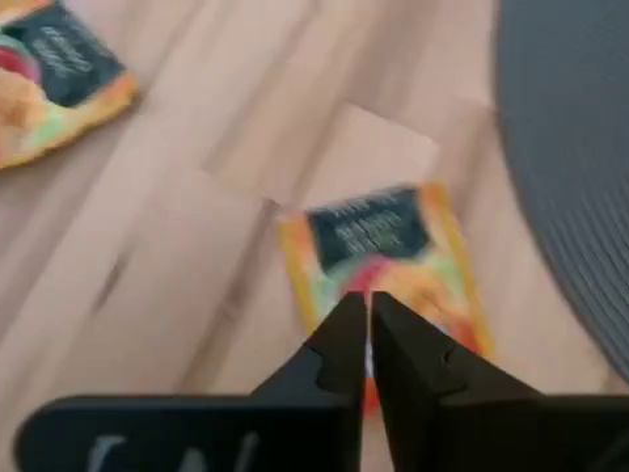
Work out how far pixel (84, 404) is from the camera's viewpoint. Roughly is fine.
Approximately 4 centimeters.
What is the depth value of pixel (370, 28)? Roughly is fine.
Approximately 18 centimeters.
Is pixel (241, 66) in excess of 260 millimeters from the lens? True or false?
False.
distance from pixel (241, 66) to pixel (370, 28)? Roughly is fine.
Approximately 6 centimeters.
